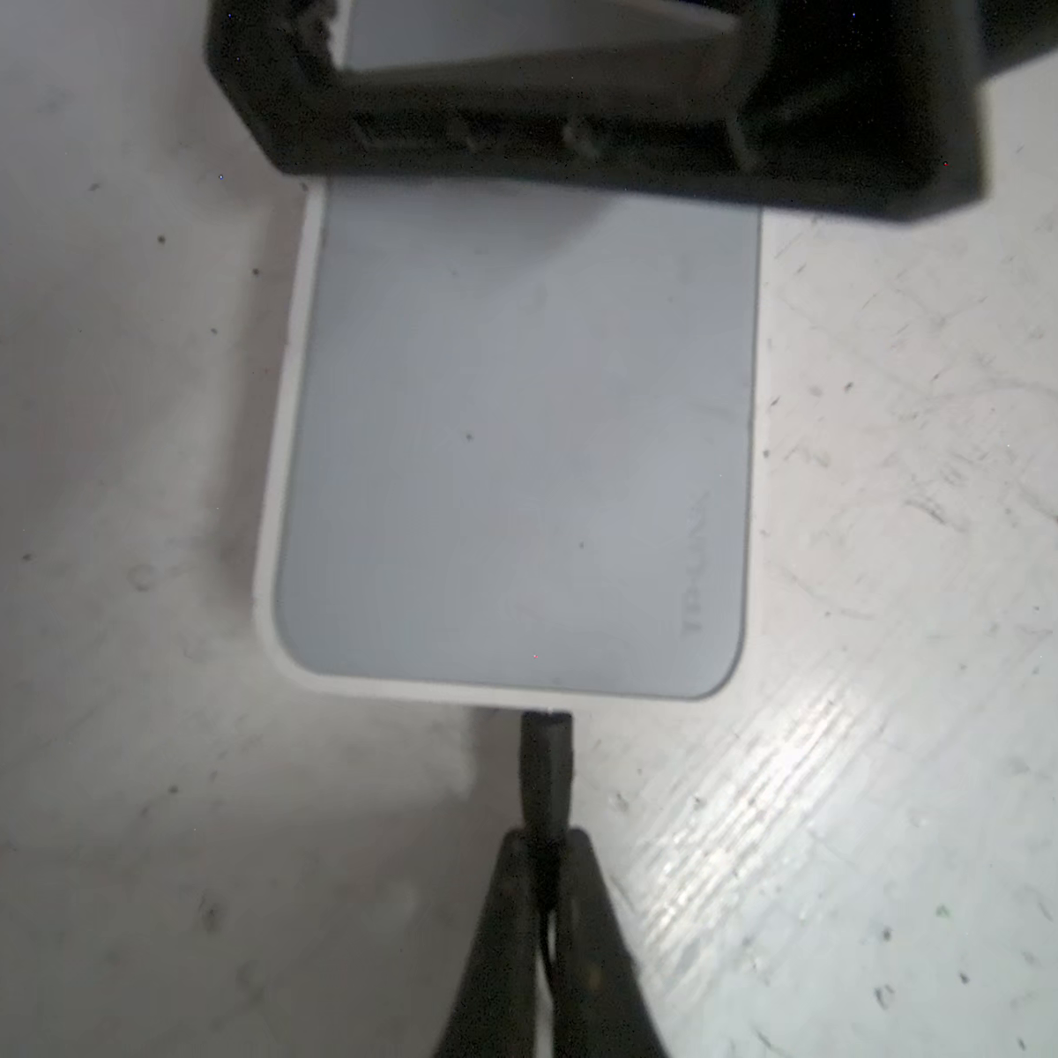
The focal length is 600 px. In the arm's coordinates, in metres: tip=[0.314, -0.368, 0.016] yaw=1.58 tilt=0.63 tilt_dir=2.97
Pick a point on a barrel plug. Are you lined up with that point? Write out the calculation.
Barrel plug: at (546, 761)
Going straight down, the gripper lands at: (533, 849)
Offset right in the picture ≈ 0.002 m
Offset up in the picture ≈ 0.014 m
Picture right, in the arm's axes = (cos(yaw), sin(yaw)) = (cos(1.58), sin(1.58)) = (-0.009, 1.000)
Picture up, in the arm's axes = (-sin(yaw), cos(yaw)) = (-1.000, -0.009)
Move = offset right · picture right + offset up · picture up = 0.002 · (-0.009, 1.000) + 0.014 · (-1.000, -0.009) = (-0.014, 0.002) m
Target = tip + move = (0.314, -0.368) + (-0.014, 0.002) = (0.300, -0.366) m
Distance to move = √((-0.014)² + 0.002²) = 0.014 m
Lined up (within 0.02 m)? 0.014 < 0.02, so yes
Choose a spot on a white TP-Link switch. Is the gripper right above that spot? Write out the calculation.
White TP-Link switch: at (503, 439)
Going straight down, the gripper lands at: (533, 849)
Offset right in the picture ≈ -0.005 m
Offset up in the picture ≈ 0.060 m
Picture right, in the arm's axes = (cos(yaw), sin(yaw)) = (cos(1.58), sin(1.58)) = (-0.009, 1.000)
Picture up, in the arm's axes = (-sin(yaw), cos(yaw)) = (-1.000, -0.009)
Move = offset right · picture right + offset up · picture up = -0.005 · (-0.009, 1.000) + 0.060 · (-1.000, -0.009) = (-0.060, -0.006) m
Target = tip + move = (0.314, -0.368) + (-0.060, -0.006) = (0.254, -0.374) m
Distance to move = √((-0.060)² + (-0.006)²) = 0.060 m
Lined up (within 0.02 m)? 0.060 ≥ 0.02, so no
